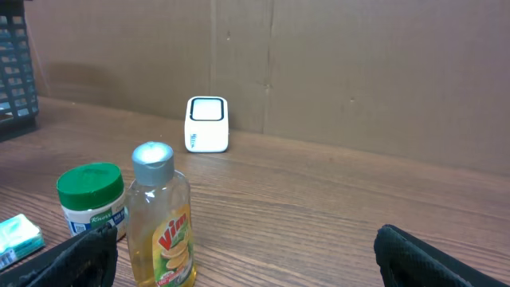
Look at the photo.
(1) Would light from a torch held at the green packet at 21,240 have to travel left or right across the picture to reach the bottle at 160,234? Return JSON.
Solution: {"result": "right"}
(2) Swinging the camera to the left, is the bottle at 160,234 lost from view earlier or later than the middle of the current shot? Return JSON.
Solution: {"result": "later"}
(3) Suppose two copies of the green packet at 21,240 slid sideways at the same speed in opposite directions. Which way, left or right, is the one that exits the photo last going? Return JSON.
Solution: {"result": "right"}
